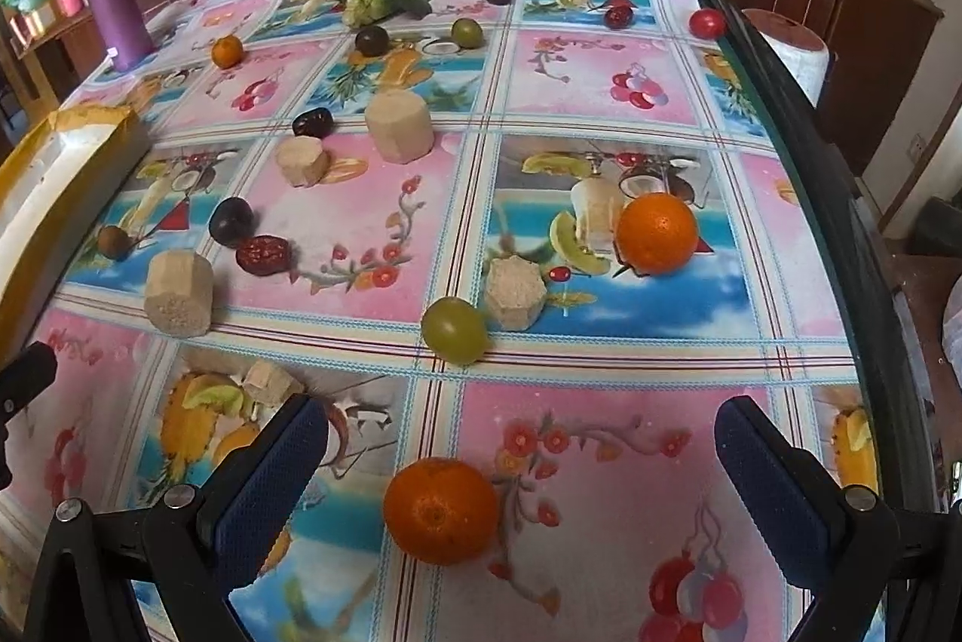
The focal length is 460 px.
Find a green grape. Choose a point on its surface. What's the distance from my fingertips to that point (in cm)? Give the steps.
Where the fingertips would meet: pixel (522, 390), depth ≈ 12.9 cm
Green grape: pixel (454, 330), depth ≈ 16.6 cm
Ahead = object depth - fingertip depth = 16.6 - 12.9 = 3.7 cm
Right of the fingertips ≈ -2.4 cm
Down from the fingertips ≈ -1.2 cm
Distance = √(ahead² + right² + down²) = √(3.7² + (-2.4)² + (-1.2)²) = 4.6 cm
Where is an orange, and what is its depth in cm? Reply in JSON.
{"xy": [441, 511], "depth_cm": 11.8}
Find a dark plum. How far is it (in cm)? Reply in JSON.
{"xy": [230, 220], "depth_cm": 20.3}
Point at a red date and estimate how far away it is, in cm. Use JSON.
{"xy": [264, 254], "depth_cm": 19.4}
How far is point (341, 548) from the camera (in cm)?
13.1
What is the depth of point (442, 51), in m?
0.33
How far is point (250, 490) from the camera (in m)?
0.07
